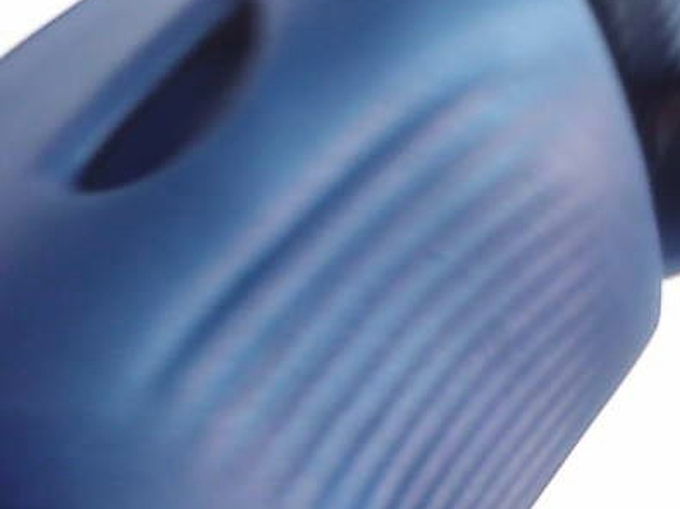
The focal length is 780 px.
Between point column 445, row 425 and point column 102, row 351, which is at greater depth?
point column 445, row 425

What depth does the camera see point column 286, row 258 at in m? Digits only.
0.098

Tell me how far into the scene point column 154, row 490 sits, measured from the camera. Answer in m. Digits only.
0.084

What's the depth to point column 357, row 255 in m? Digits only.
0.104

